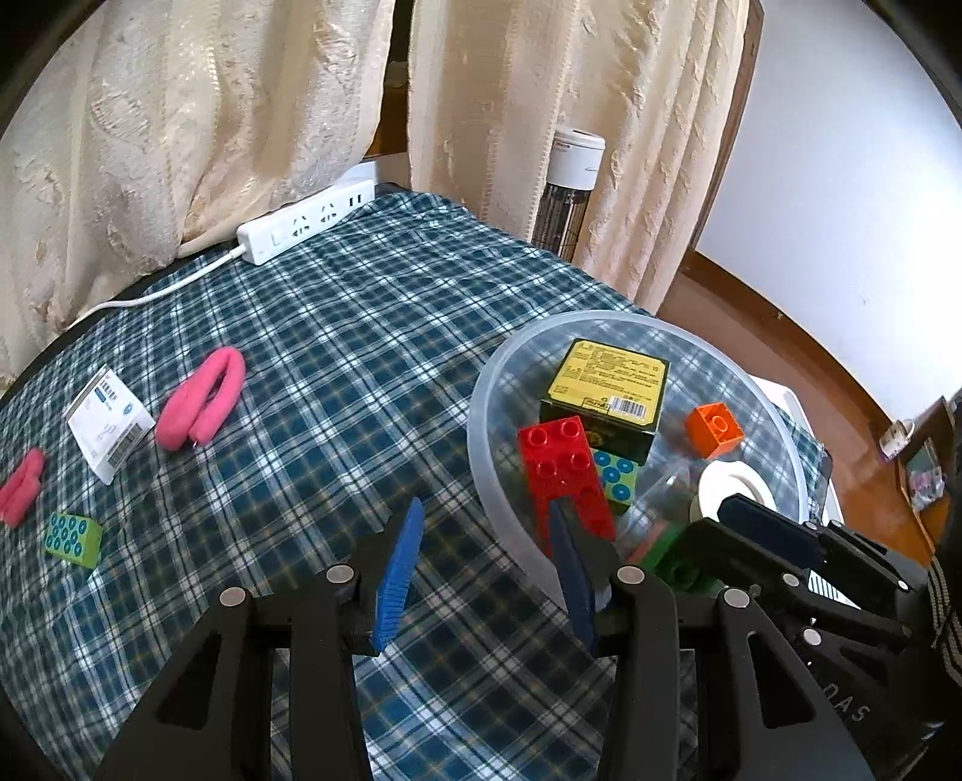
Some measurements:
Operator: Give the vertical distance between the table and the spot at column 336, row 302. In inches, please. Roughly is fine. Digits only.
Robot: 0
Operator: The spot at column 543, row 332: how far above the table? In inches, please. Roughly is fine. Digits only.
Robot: 1
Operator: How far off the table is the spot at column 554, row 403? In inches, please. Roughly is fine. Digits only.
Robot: 1
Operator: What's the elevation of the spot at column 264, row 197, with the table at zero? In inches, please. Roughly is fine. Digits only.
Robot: 3
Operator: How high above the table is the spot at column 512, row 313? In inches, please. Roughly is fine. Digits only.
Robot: 0
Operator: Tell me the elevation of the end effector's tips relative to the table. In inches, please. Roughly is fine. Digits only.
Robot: 2
